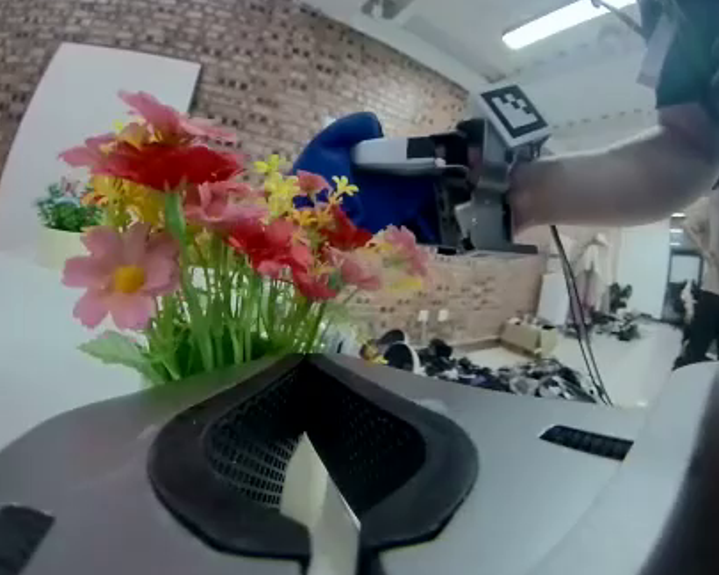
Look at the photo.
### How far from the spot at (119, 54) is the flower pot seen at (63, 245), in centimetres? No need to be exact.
Roughly 136 cm.

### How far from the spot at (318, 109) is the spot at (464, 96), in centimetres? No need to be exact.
Roughly 152 cm.

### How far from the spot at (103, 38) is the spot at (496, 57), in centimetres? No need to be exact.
Roughly 328 cm.

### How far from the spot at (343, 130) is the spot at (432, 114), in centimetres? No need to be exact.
Roughly 217 cm.

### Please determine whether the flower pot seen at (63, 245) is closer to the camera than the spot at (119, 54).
Yes.

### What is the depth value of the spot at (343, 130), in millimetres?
Roughly 215 mm.

